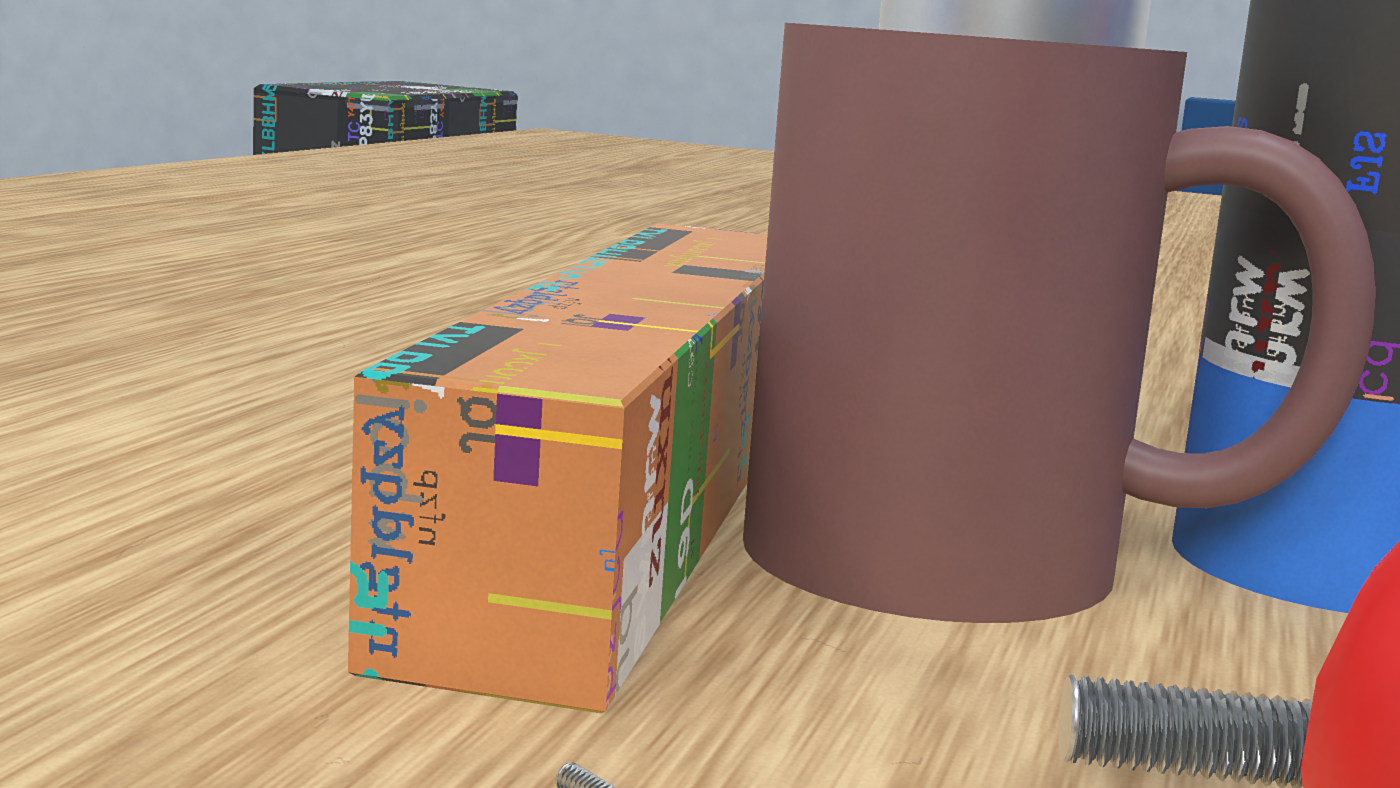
Depth reading at the box at [554, 471]? Answer in a sentence.
The camera sees the box at [554, 471] at a depth of 221 mm.
the mug at [999, 318] vs the bolt at [1183, 730], which is further away
Answer in a sentence.
In terms of distance to the camera, between the mug at [999, 318] and the bolt at [1183, 730] the larger belongs to the mug.
Can you tell how far the spot at pixel [843, 763] is from the camera? Answer in a sentence.
The camera is separated from the spot at pixel [843, 763] by 218 mm.
Report the point-to-point distance between the spot at pixel [619, 48] and the box at [554, 471]. Answer in a sentence.
As the crow flies, the spot at pixel [619, 48] to the box at [554, 471] is 3716 mm.
Distance between the mug at [999, 318] and the bolt at [1183, 730] please
Answer in a sentence.
The direct distance between the mug at [999, 318] and the bolt at [1183, 730] works out to 81 mm.
nearer the camera? the spot at pixel [1177, 401] or the spot at pixel [58, 666]
Answer in a sentence.
Looking at the spot at pixel [1177, 401] and the spot at pixel [58, 666], what sits nearer the lens is the spot at pixel [58, 666].
